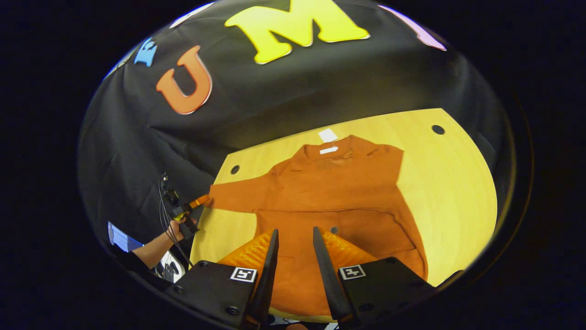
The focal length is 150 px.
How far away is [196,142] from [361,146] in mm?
774

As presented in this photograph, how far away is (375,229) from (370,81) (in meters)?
0.481

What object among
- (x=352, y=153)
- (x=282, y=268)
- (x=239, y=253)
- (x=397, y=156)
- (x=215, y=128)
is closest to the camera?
(x=239, y=253)

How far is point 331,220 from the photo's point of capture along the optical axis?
326mm

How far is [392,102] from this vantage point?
0.396 m

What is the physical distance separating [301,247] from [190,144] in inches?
31.03

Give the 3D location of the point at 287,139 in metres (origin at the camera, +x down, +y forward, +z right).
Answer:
(-0.142, 0.622, -0.026)

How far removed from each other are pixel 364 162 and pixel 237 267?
39.7 centimetres

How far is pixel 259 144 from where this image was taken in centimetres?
69.3

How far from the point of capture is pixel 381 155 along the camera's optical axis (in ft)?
1.190

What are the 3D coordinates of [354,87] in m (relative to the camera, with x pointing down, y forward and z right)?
(-0.295, 0.376, 0.196)

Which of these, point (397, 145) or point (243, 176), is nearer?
point (397, 145)

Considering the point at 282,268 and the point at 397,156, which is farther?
the point at 397,156

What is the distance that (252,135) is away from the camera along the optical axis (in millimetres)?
629

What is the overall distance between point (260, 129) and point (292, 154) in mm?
191

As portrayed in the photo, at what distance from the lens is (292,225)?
357mm

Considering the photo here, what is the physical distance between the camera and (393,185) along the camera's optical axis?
0.298 meters

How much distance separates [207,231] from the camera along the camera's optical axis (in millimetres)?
525

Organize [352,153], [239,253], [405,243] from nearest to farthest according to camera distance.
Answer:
[239,253] → [405,243] → [352,153]

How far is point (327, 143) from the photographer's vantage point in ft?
1.612

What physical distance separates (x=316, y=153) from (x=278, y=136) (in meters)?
0.232

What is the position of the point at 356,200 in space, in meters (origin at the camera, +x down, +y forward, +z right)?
(0.086, 0.320, 0.150)
